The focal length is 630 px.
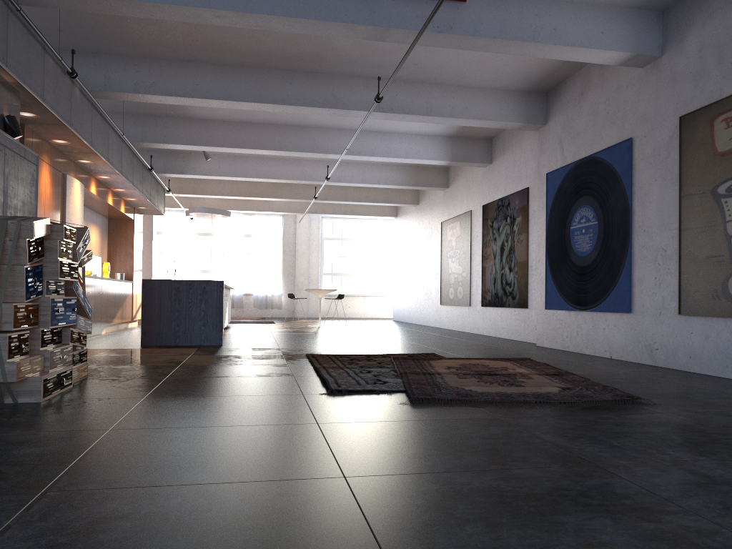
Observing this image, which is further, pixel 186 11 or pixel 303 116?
pixel 303 116

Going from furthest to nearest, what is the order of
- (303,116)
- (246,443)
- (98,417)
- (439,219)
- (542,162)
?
(439,219)
(303,116)
(542,162)
(98,417)
(246,443)

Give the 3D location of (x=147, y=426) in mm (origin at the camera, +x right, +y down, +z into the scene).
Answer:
(-1342, 756, 3464)

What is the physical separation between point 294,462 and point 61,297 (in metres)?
3.05

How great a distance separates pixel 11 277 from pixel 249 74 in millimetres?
5591

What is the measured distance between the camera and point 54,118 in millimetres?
7167

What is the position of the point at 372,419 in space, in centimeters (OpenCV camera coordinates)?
(-12, 78, 373)

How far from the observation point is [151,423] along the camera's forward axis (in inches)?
139

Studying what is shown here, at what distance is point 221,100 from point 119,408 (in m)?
5.97

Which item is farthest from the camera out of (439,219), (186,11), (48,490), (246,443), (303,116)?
(439,219)

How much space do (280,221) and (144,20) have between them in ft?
51.9

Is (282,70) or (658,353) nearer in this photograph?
(658,353)

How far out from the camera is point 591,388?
193 inches

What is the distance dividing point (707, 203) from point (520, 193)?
520 centimetres

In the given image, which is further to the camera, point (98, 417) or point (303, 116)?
point (303, 116)

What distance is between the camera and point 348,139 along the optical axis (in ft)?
39.9

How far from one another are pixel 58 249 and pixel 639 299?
6048mm

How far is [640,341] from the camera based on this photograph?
741 cm

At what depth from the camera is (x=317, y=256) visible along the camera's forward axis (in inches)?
921

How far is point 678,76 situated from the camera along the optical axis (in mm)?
6806

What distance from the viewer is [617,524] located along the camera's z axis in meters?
2.03

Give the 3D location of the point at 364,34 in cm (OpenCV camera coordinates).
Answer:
(-29, -265, 660)

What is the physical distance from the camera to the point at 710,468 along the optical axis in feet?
8.94
